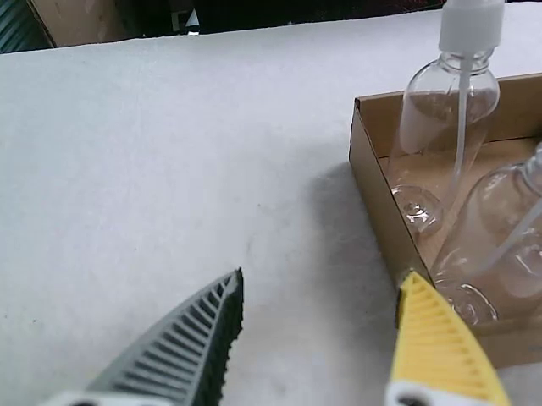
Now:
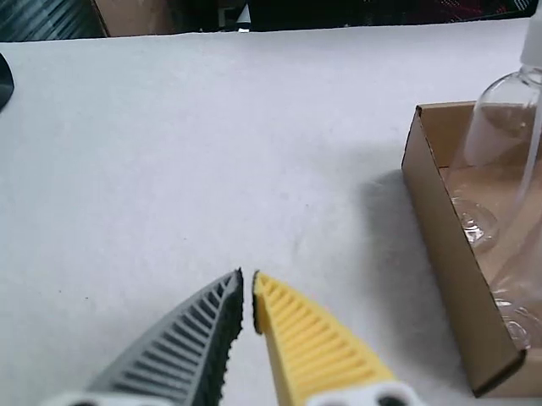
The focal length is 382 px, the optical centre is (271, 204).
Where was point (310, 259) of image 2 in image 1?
[264, 258]
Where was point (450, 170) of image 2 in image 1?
[391, 159]
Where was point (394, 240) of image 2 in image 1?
[345, 232]
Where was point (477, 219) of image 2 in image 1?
[422, 204]
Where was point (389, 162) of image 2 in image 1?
[337, 155]
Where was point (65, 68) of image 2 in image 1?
[4, 85]
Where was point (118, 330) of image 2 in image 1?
[70, 351]
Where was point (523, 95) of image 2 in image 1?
[444, 81]
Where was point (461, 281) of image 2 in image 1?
[405, 266]
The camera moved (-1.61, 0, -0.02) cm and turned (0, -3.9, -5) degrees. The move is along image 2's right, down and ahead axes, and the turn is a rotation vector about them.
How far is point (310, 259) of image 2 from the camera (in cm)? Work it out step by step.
Same point in image 1: (264, 258)
Lens distortion: small
With the camera's turn undone = (264, 258) rotated by (0, 3.9, 5) degrees = (285, 258)
Shift in x = 285 - 310 = -25 px
Pixels from centre = 285 - 271 = 14 px
Depth = (focal length * move right - pixels from centre * move ahead) / shift = (382 * (-1.61) - 14 * (-0.02)) / (-25) = (-615.02 - (-0.28)) / (-25) = -614.74 / (-25) = 24.6 cm
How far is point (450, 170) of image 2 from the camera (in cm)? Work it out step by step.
Same point in image 1: (391, 159)
Lens distortion: small
With the camera's turn undone = (391, 159) rotated by (0, 3.9, 5) degrees = (424, 170)
Shift in x = 424 - 450 = -26 px
Pixels from centre = 424 - 271 = 153 px
Depth = (focal length * move right - pixels from centre * move ahead) / shift = (382 * (-1.61) - 153 * (-0.02)) / (-26) = (-615.02 - (-3.06)) / (-26) = -611.96 / (-26) = 23.5 cm
